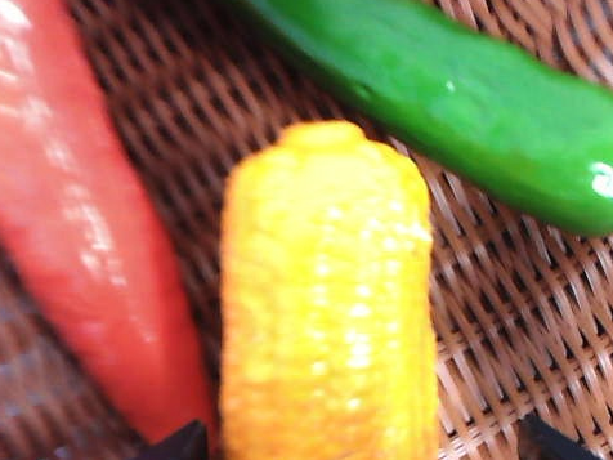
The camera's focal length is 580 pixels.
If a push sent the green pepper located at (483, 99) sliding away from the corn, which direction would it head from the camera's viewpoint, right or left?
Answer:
right
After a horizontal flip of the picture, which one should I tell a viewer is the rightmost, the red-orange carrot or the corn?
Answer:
the red-orange carrot
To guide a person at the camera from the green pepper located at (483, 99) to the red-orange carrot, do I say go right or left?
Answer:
left
